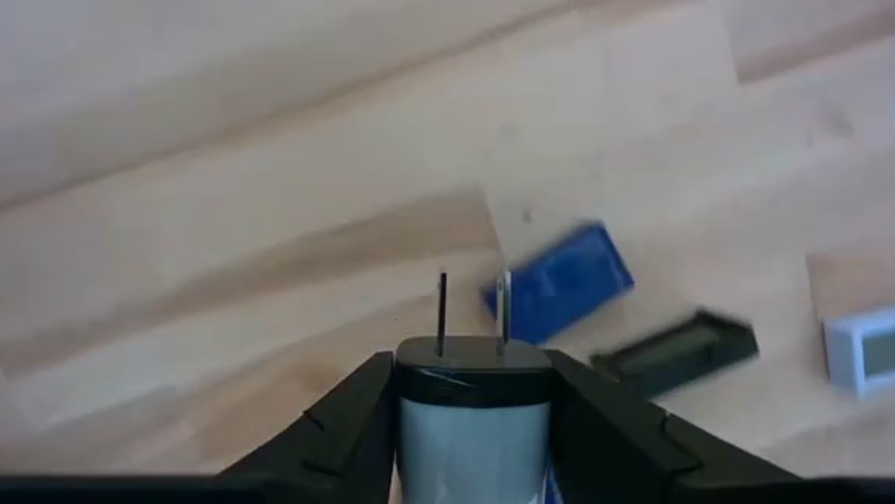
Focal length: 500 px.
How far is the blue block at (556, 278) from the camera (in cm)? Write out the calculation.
Actual size ≈ 3.1 cm
Edges: (542, 255), (580, 317)
Size in pixels = √((580 - 542)² + (317 - 255)²) = 73 px
Depth = focal length × actual size / size in pixels = 500 × 3.1 / 73 = 21.2 cm
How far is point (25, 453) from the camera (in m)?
0.226
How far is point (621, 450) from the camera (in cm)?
6.9
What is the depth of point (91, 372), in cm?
22.2
